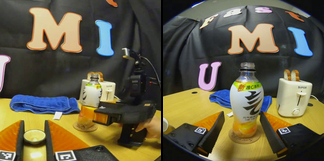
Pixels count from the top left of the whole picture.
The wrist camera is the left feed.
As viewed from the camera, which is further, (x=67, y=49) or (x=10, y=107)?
(x=67, y=49)

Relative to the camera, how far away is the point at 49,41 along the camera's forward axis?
61.0 centimetres

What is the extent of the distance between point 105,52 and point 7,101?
68.4 centimetres

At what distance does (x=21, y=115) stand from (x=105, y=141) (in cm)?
32.2

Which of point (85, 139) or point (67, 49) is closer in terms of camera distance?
point (85, 139)

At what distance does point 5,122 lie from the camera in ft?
0.978

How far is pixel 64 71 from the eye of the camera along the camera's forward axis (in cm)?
67.7

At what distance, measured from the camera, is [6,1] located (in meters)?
0.471

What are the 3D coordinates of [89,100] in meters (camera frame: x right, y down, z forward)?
(0.027, 0.061, 0.313)

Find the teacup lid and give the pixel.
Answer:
(34, 136)

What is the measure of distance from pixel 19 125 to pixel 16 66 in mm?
547

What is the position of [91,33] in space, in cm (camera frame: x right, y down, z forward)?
(9.8, -34.1, 71.4)

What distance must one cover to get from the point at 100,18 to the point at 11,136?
0.890 metres

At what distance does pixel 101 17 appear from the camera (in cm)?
73.8

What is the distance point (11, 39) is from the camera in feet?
1.757

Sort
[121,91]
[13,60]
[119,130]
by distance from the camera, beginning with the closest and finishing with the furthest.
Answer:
[119,130]
[13,60]
[121,91]

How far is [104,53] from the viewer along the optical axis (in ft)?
2.424

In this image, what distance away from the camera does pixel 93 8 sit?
0.714m

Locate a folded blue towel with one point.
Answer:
(42,104)
